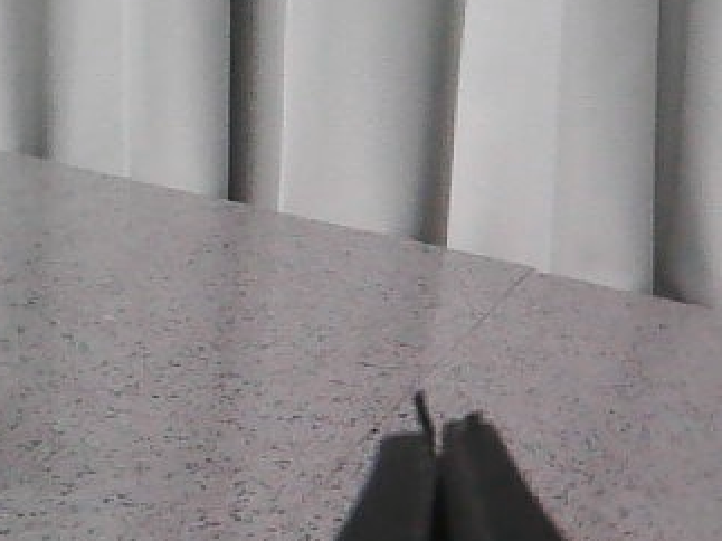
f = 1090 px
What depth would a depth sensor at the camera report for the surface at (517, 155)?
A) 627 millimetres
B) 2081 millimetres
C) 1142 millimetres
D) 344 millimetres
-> A)
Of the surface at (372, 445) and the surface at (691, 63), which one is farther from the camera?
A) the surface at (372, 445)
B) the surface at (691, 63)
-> B)
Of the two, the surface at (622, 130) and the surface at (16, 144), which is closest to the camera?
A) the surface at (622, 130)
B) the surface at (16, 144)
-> A)
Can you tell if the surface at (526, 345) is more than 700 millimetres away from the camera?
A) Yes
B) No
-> B)
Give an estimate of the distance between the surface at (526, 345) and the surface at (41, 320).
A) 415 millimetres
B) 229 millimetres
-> B)
